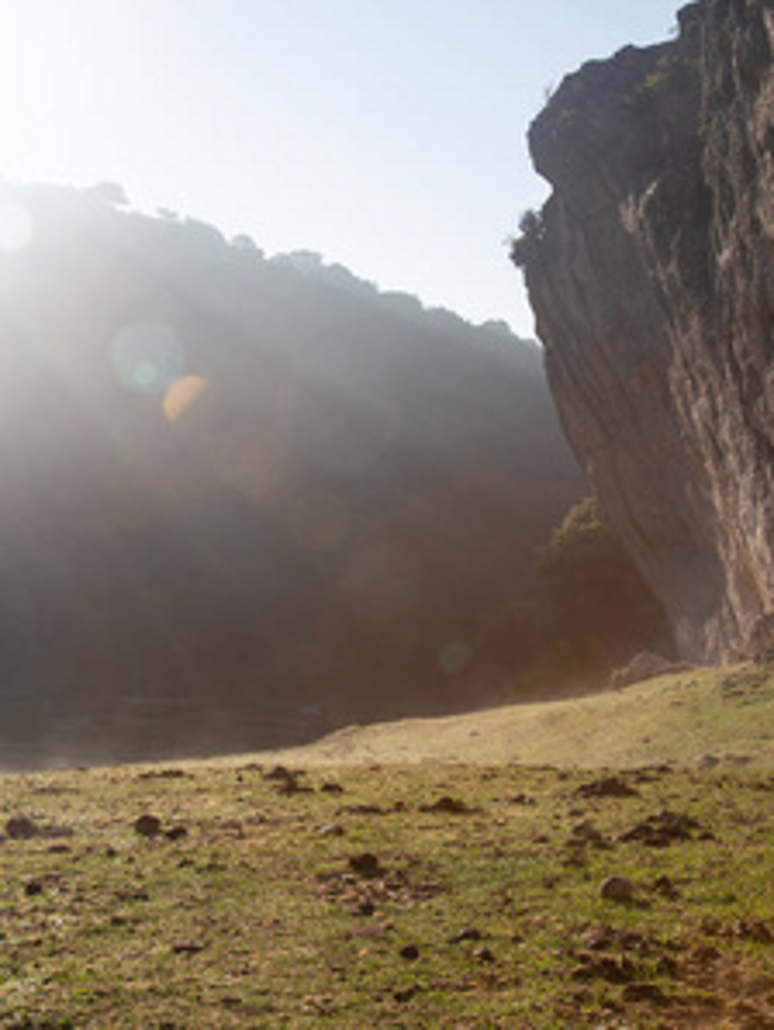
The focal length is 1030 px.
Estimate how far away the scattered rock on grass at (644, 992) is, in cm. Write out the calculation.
Edges: (621, 993), (667, 998)
Actual size ~ 26.9 cm
Size in the image = sqrt((667 - 621)**2 + (998 - 993)**2) = 46 px
Distance from the camera = focal length * actual size / size in the image = 1030 * 26.9 / 46 = 602.3 cm
